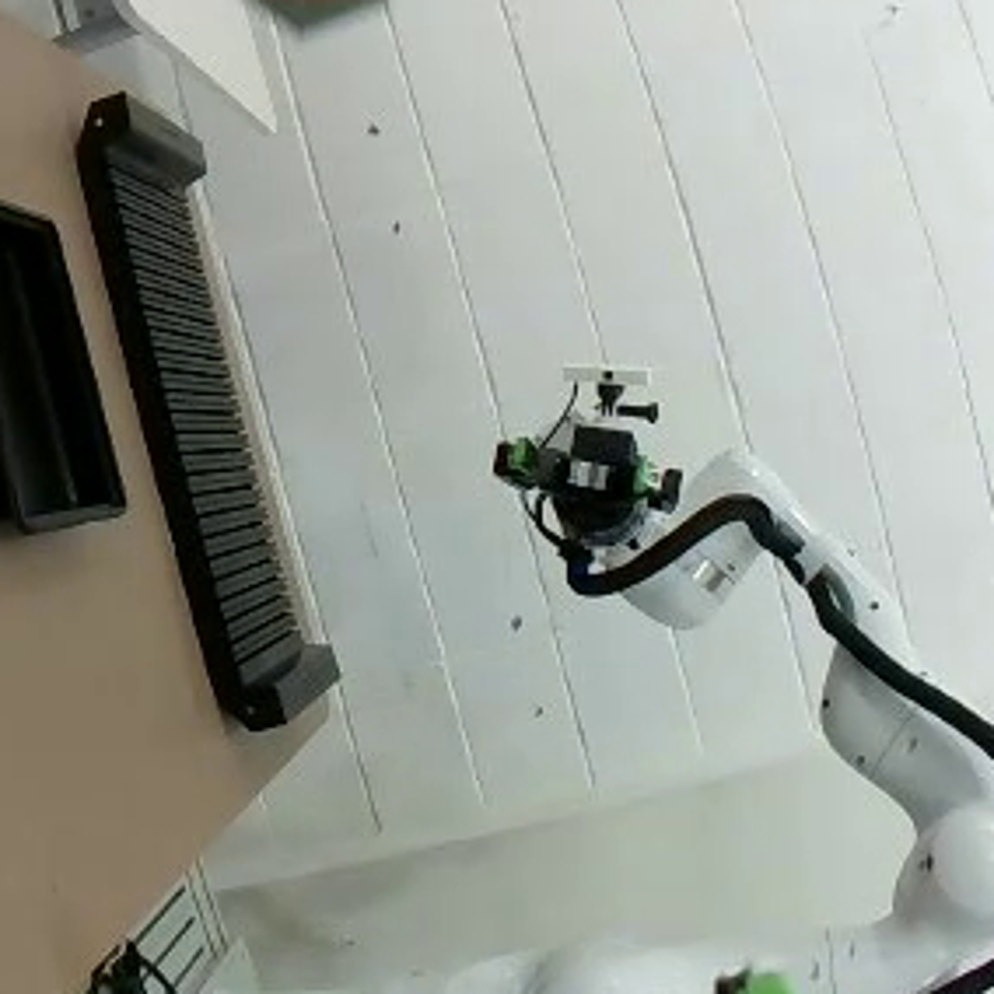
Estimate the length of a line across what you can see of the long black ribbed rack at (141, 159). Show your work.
Physical size ≈ 47.7 cm
Opposite edges: (121, 95), (285, 721)
Size in the image = √((285 − 121)² + (721 − 95)²) = 647 px
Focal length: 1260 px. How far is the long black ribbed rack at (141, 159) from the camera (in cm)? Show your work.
Depth = focal length × physical size ÷ size in the image = 1260 × 47.7 ÷ 647 = 92.9 cm
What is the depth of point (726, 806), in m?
2.008
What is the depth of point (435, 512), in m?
2.081
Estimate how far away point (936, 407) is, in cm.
192.3
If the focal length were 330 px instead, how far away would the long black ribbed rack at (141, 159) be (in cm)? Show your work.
Depth = focal length × physical size ÷ size in the image = 330 × 47.7 ÷ 647 = 24.3 cm
